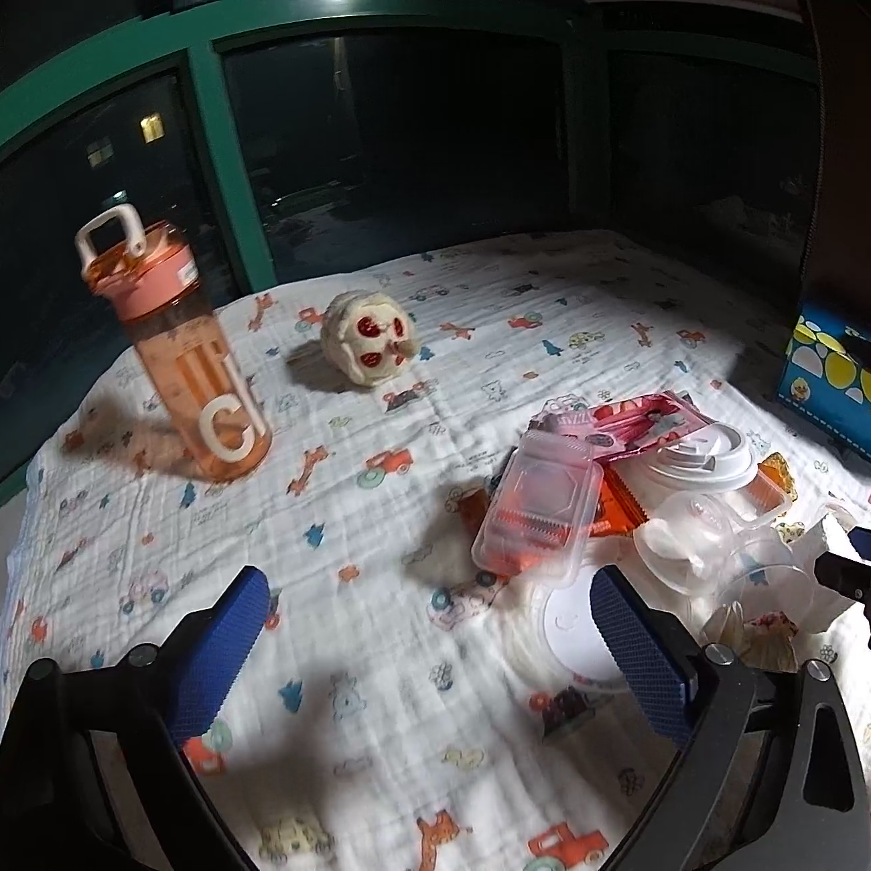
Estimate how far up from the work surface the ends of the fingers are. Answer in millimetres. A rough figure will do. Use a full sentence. To bring its tips level with the work surface, the hand must descend 106 mm.
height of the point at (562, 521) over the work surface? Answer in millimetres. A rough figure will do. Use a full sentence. The point at (562, 521) is 50 mm above the work surface.
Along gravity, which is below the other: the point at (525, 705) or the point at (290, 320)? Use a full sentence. The one that's lower is the point at (525, 705).
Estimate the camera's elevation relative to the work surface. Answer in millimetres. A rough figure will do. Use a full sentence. The camera is 223 mm above the work surface.
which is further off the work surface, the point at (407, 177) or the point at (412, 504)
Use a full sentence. The one that's higher is the point at (407, 177).
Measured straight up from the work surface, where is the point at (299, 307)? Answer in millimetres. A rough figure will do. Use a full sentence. Measured up from the work surface, the point at (299, 307) is at 31 mm.
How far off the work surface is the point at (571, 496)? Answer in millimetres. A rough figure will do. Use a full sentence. Relative to the work surface, the height of the point at (571, 496) is 52 mm.
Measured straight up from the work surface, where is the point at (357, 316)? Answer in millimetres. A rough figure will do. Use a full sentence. Measured up from the work surface, the point at (357, 316) is at 73 mm.
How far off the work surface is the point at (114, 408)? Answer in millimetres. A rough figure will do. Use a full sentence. The point at (114, 408) is 22 mm above the work surface.
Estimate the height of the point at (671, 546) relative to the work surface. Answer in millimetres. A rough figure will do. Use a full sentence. Relative to the work surface, the height of the point at (671, 546) is 32 mm.
